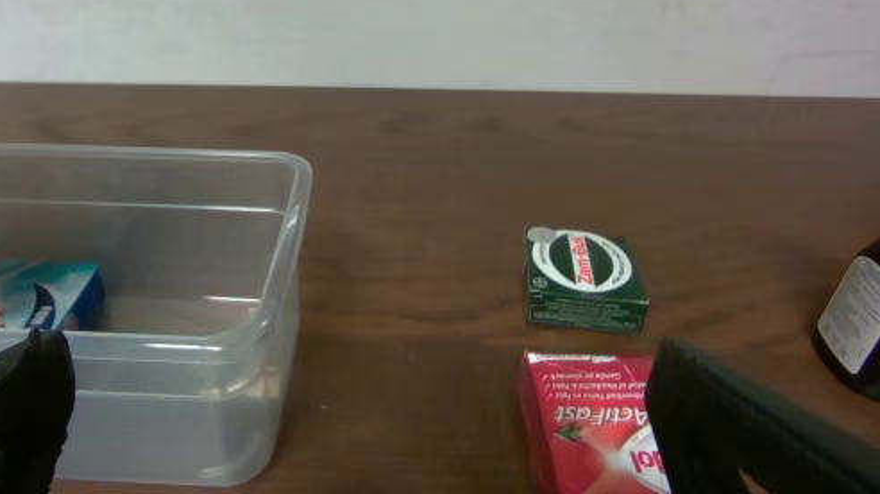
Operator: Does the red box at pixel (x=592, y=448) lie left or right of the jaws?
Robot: I'd say right.
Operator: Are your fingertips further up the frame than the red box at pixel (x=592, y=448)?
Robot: Yes.
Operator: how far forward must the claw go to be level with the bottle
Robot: Roughly 144 millimeters ahead of the tips.
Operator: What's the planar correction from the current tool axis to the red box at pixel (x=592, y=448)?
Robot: The sideways and vertical offset from the gripper's axis to the red box at pixel (x=592, y=448) is 90 millimeters to the right and 121 millimeters down.
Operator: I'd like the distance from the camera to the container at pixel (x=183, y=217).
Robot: Looks like 311 millimeters.
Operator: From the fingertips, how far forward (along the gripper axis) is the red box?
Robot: Approx. 88 millimeters.
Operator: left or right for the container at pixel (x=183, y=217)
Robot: Easy: left.
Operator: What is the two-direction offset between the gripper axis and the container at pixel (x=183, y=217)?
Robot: Go 96 millimeters to the left and 81 millimeters down.
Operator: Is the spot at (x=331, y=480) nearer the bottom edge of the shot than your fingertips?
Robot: Yes.
